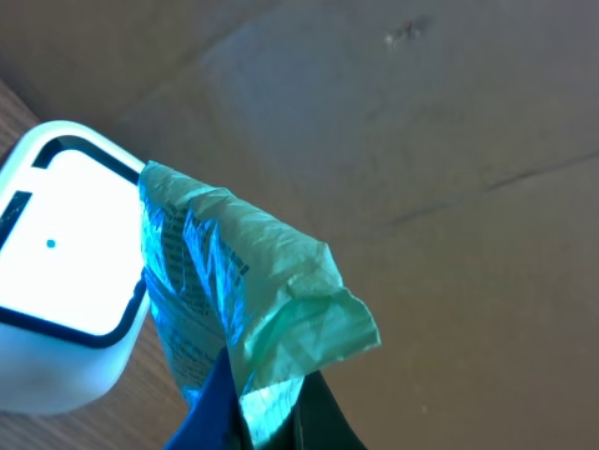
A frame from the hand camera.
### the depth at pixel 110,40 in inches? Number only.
8.8

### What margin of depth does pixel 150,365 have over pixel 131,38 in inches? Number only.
1.6

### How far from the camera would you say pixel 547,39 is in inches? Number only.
7.1

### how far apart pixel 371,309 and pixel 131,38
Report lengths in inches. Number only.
9.3

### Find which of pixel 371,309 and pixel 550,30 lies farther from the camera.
pixel 371,309

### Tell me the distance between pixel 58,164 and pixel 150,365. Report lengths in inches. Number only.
6.1

